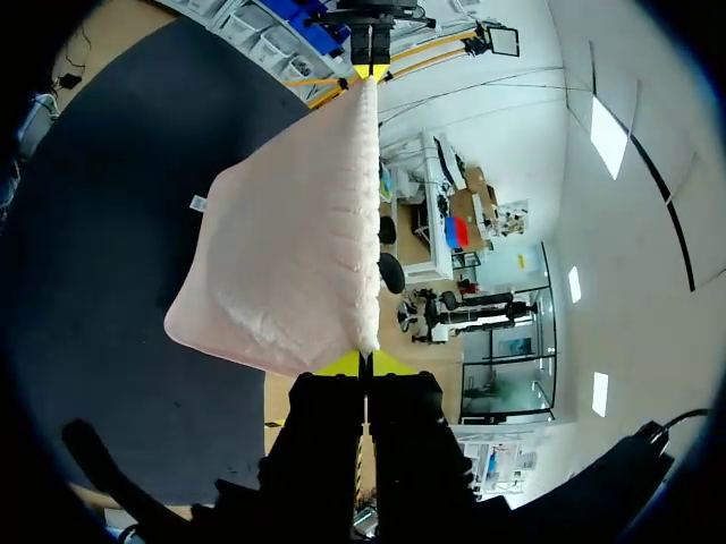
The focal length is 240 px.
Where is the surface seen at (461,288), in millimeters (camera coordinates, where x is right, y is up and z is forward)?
(2028, -415, 4959)

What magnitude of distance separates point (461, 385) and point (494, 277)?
96.87 inches

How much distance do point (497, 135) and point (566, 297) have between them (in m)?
3.402

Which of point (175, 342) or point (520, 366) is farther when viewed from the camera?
point (520, 366)

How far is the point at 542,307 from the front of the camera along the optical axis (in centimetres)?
389.6

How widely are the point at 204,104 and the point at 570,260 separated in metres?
4.818

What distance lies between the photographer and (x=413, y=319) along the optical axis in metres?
2.666

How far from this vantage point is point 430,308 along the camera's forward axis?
259.7cm

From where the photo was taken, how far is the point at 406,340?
8.532 ft

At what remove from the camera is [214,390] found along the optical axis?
34.4cm

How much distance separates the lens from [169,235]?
32.0cm

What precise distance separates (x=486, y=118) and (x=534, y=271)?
3624mm

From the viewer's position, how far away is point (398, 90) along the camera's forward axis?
1840 millimetres

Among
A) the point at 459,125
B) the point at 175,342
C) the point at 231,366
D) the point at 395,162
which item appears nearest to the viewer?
the point at 175,342

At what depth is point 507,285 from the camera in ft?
14.938

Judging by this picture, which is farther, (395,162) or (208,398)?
(395,162)

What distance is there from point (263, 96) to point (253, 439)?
0.888 meters

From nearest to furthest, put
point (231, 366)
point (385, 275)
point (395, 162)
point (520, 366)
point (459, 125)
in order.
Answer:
1. point (231, 366)
2. point (385, 275)
3. point (459, 125)
4. point (395, 162)
5. point (520, 366)

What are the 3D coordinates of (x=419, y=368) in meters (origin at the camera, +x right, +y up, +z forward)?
(0.634, -1.246, 2.767)

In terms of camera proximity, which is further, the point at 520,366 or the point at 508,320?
the point at 520,366

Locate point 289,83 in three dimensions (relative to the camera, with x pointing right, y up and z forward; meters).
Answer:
(-0.594, 1.408, 1.327)

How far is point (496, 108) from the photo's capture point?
1830 millimetres

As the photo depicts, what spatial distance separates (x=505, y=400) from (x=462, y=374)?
1141mm
